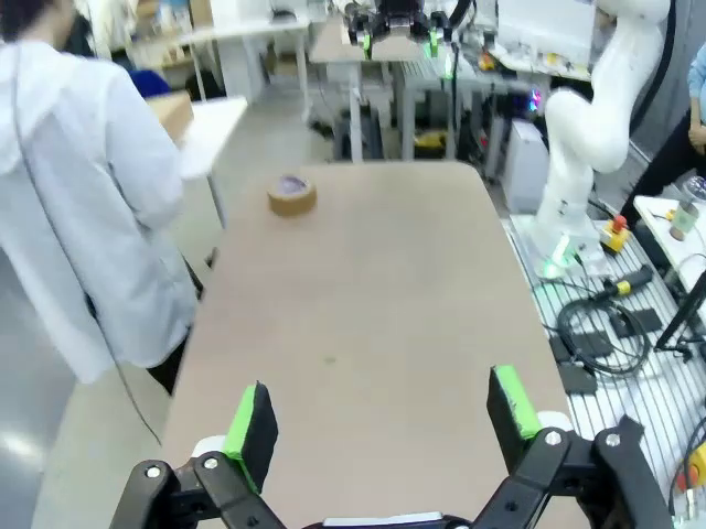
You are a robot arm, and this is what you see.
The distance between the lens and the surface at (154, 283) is 676 millimeters.
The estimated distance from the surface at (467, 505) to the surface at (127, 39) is 4602 millimeters.
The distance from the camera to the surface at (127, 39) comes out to 3215 millimeters.
